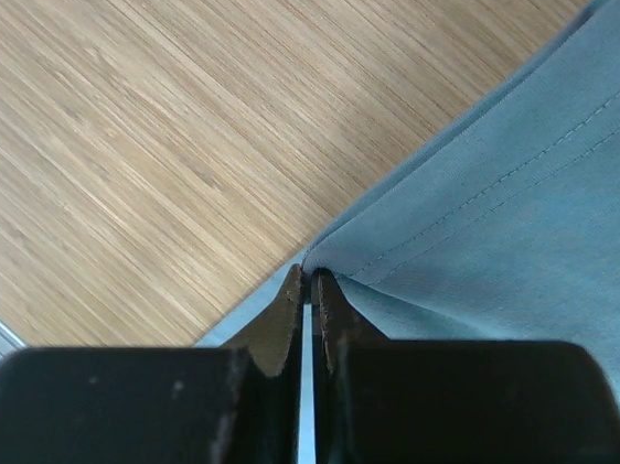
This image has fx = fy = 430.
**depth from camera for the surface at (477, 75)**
11.6 cm

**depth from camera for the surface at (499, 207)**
12.6 cm

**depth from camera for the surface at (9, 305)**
30.9 cm

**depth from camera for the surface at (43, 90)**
19.2 cm

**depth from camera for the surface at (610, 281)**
12.1 cm

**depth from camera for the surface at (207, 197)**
17.9 cm

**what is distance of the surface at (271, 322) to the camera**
9.7 cm

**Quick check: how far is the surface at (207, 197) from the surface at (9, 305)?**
22.4 cm

